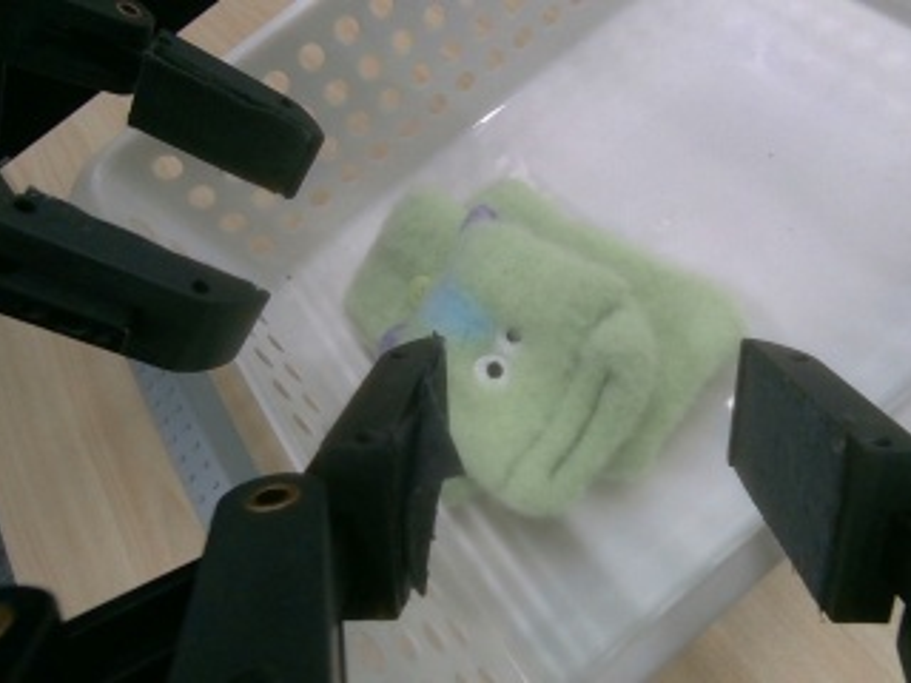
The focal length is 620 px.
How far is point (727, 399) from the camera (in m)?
0.197
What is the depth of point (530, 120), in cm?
26.1
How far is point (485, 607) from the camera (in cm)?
19.1
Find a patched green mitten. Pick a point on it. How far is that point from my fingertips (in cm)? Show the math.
Where the fingertips would meet: at (583, 377), depth ~ 11.2 cm
Patched green mitten: at (536, 320), depth ~ 17.1 cm
Forward = object depth - fingertip depth = 17.1 - 11.2 = 5.9 cm
Right of the fingertips ~ -0.8 cm
Down from the fingertips ~ -1.2 cm
Total distance = sqrt(forward**2 + right**2 + down**2) = sqrt(5.9**2 + (-0.8)**2 + (-1.2)**2) = 6.1 cm
